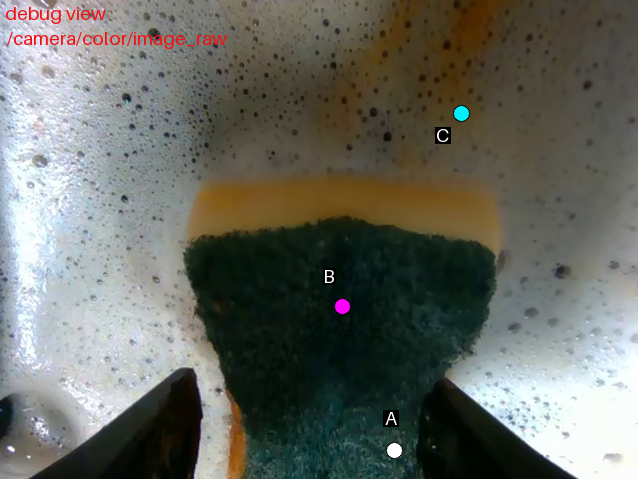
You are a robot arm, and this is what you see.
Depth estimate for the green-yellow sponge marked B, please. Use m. 0.08
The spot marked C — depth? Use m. 0.08
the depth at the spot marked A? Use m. 0.09
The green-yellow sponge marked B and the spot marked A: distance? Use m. 0.03
